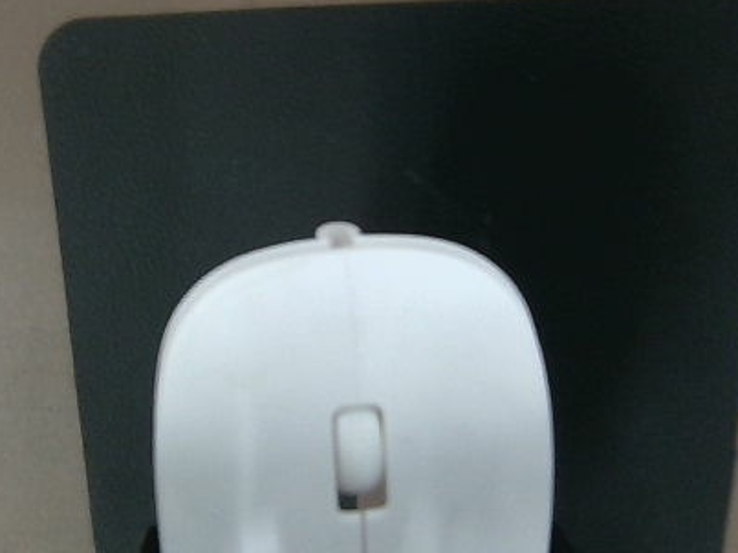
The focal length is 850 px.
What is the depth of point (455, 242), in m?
0.20
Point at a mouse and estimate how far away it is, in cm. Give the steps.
Location: (352, 434)
Endpoints: (154, 460), (552, 460)
Apparent size = 552 - 154 = 398 px
Actual size ≈ 6.3 cm
Depth = focal length * actual size / apparent size = 850 * 6.3 / 398 = 13.5 cm
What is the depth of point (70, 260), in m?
0.20
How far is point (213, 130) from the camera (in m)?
0.19
